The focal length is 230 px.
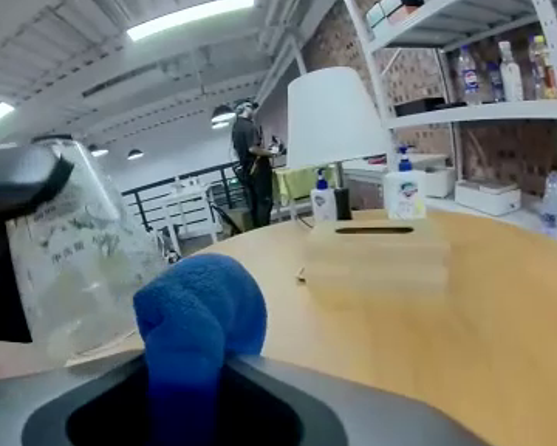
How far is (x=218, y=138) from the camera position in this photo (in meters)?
4.730

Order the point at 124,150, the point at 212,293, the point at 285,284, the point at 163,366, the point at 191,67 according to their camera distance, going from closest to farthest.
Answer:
the point at 163,366
the point at 212,293
the point at 285,284
the point at 191,67
the point at 124,150

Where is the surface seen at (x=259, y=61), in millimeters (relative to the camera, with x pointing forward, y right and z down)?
(4218, -180, -3157)

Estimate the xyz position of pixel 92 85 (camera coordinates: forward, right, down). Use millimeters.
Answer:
(2413, -2509, -2120)

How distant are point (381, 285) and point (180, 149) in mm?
4929

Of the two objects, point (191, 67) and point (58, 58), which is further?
point (191, 67)

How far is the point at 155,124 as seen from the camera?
427.8 cm

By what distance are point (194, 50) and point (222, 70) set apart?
41.66 inches

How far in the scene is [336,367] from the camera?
258mm

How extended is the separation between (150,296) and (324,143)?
1.368ft

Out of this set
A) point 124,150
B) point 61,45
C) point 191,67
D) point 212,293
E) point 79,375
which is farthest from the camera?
point 124,150

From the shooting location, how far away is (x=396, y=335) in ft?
0.961

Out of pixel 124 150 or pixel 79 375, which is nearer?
pixel 79 375

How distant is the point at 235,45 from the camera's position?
10.910 ft

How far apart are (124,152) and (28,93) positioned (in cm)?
230.2

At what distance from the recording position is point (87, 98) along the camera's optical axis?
9.119 ft

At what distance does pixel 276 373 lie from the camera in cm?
7.7

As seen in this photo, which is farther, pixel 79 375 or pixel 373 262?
pixel 373 262

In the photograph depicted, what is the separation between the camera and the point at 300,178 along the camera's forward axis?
2.399 m

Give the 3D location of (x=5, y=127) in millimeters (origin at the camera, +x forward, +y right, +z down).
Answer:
(1994, -4288, -1785)

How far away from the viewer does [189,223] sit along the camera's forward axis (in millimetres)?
3345

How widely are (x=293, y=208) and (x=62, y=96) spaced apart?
3665mm

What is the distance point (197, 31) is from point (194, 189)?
2.168 metres
